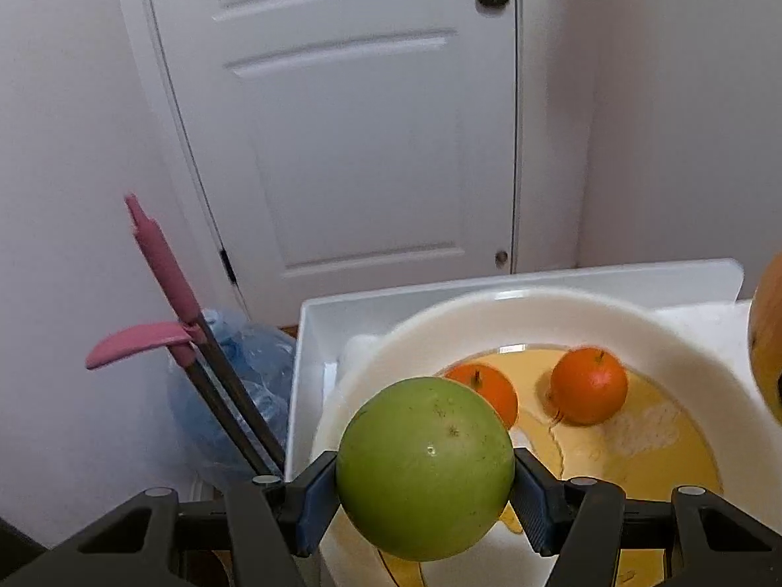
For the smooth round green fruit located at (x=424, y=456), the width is 1.9 in.
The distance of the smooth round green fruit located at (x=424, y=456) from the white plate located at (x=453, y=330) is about 5.5 in.
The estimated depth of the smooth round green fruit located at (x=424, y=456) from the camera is 4.7 in.
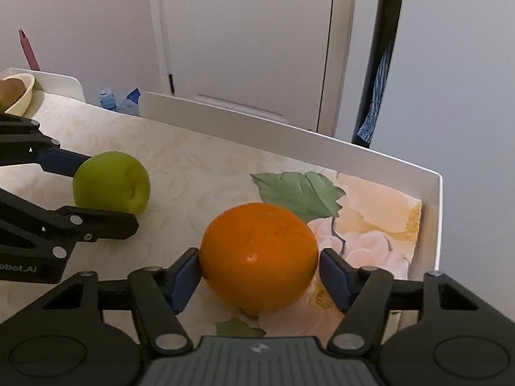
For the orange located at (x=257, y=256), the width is 2.0 in.
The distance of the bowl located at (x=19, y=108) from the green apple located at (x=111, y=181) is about 10.9 in.
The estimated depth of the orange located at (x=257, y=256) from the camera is 4.6 in.
